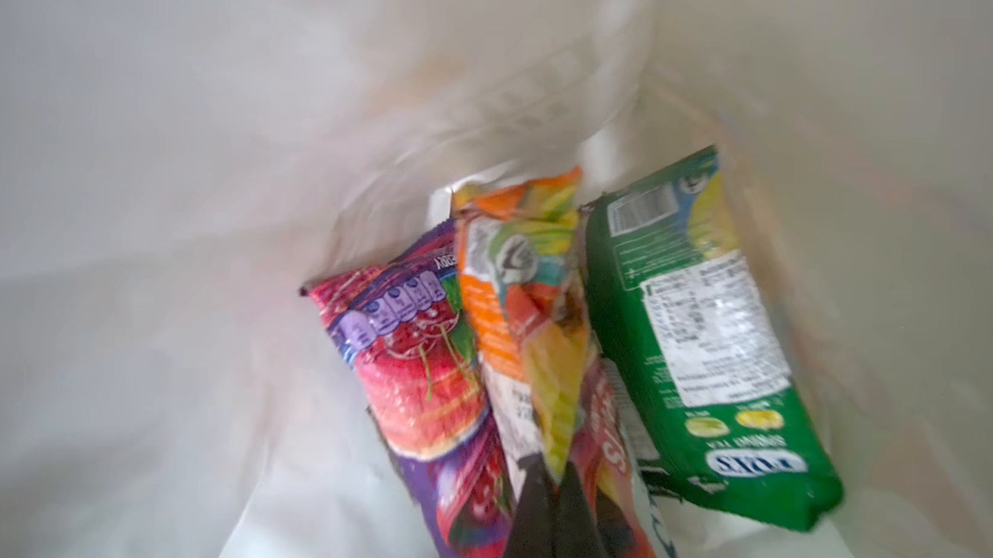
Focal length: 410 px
Question: If you measured the green packet located at (704, 335) with a tape, what would you get along its longest side? (in millimeters)
Answer: That's around 159 mm.

Question: Give me the width of the green packet located at (704, 335), please. (in millimeters)
Answer: 75 mm wide.

Question: Determine whether the purple packet located at (409, 372) or the green packet located at (704, 335) is closer to the camera.
Answer: That would be the purple packet.

